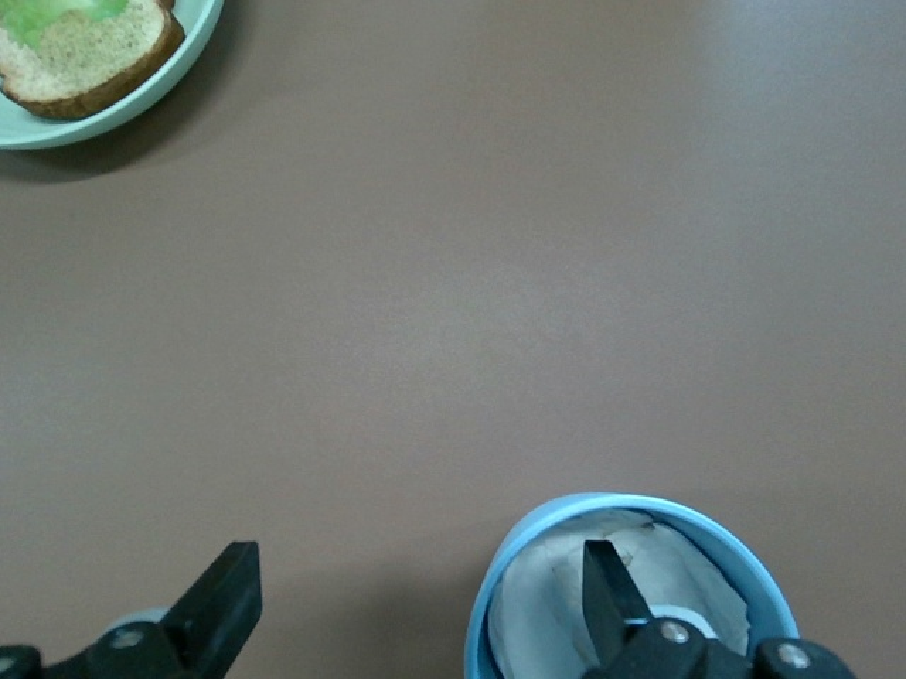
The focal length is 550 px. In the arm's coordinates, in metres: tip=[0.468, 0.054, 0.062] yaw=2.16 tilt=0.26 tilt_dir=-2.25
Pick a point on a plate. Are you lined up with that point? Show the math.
Plate: pixel (193, 57)
Spot straight below the gripper: (447, 517)
Error right in the image ~ -0.120 m
Error up in the image ~ 0.218 m
Image right, in the arm's axes = (cos(yaw), sin(yaw)) = (cos(2.16), sin(2.16)) = (-0.556, 0.831)
Image up, in the arm's axes = (-sin(yaw), cos(yaw)) = (-0.831, -0.556)
Move = error right * image right + error up * image up = -0.120 * (-0.556, 0.831) + 0.218 * (-0.831, -0.556) = (-0.114, -0.221) m
Target = tip + move = (0.468, 0.054) + (-0.114, -0.221) = (0.354, -0.167) m
Distance to move = sqrt((-0.114)**2 + (-0.221)**2) = 0.249 m
Lined up (within 0.02 m)? 0.249 >= 0.02, so no
